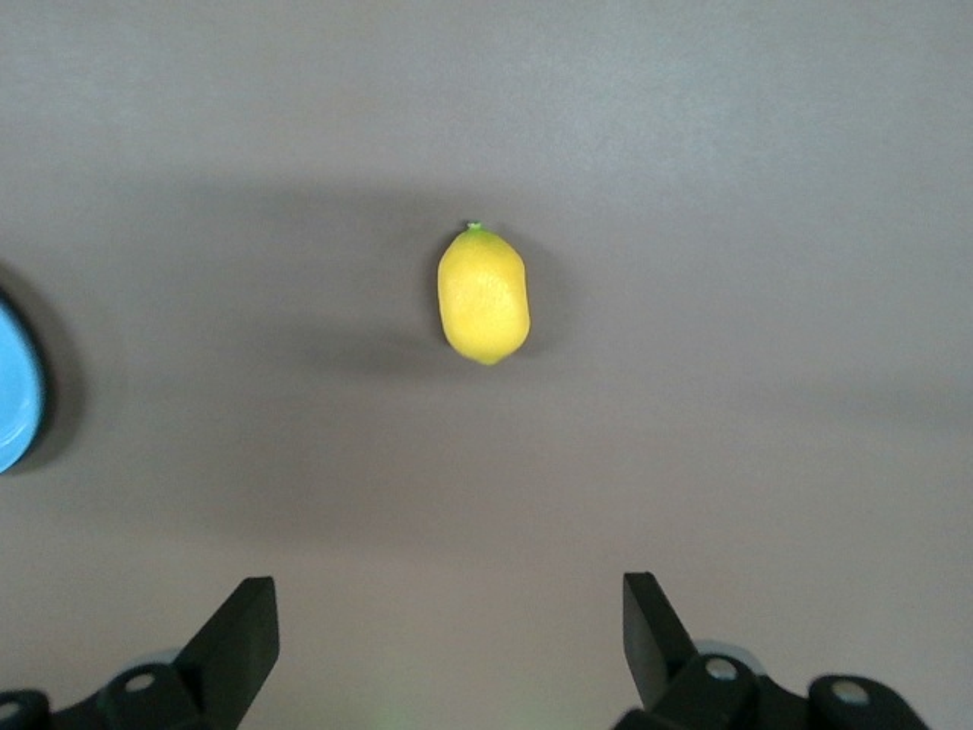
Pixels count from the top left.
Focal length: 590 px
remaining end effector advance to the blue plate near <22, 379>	29 cm.
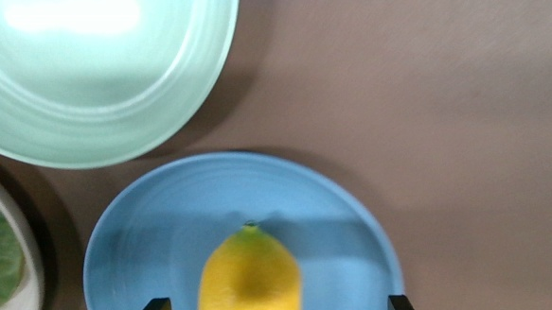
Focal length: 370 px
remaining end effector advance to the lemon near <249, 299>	2 cm.
